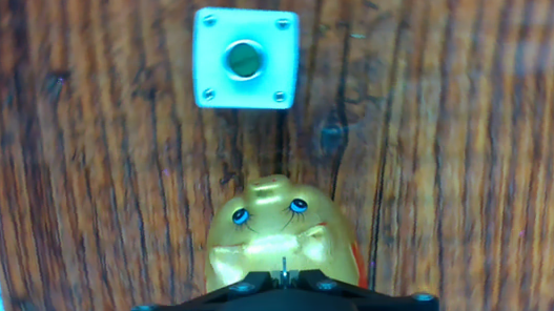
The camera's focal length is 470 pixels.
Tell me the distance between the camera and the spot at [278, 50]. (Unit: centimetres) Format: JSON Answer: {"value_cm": 35.1}
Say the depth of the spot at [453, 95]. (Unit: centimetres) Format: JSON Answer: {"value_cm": 42.6}
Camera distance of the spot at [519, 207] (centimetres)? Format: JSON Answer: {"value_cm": 44.5}
